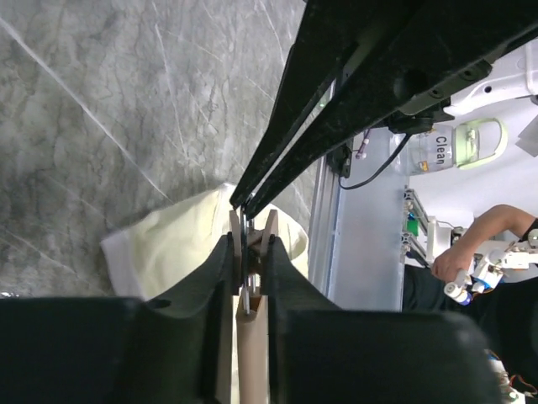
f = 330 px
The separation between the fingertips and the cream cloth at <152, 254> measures 104 millimetres.
